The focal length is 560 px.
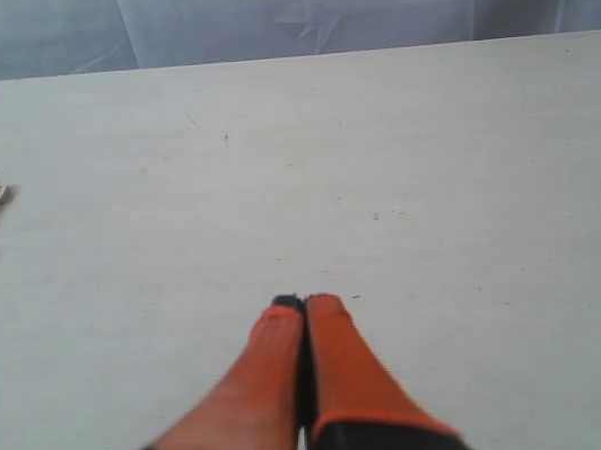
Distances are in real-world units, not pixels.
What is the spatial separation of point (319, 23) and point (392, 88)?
21.7cm

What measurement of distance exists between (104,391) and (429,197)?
0.256m

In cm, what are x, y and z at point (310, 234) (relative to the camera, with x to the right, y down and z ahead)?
(0.7, 0.6, 40.2)

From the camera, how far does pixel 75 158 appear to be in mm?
518

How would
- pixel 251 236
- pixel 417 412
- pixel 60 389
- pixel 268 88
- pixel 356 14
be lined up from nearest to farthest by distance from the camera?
pixel 417 412, pixel 60 389, pixel 251 236, pixel 268 88, pixel 356 14

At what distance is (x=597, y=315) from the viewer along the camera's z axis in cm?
32.3

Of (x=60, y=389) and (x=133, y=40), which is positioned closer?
(x=60, y=389)

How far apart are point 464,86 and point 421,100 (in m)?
0.052

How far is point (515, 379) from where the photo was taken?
297 mm

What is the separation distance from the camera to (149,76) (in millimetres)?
647

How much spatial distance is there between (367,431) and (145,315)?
30.9 centimetres

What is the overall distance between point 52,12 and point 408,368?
2.263 ft

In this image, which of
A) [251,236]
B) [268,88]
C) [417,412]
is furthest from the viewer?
[268,88]

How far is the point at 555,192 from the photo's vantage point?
0.410m

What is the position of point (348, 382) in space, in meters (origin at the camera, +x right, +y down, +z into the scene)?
(0.007, 0.023, 0.083)

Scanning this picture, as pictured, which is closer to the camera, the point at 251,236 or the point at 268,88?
the point at 251,236

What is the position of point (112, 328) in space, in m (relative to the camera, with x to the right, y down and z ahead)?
(-0.116, 0.064, 0.354)

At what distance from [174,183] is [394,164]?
0.185m

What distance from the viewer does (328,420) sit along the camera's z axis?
7.6cm

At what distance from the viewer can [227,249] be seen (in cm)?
39.8

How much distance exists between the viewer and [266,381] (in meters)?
0.083

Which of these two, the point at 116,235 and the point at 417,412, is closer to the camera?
the point at 417,412

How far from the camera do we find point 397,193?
42.8 centimetres
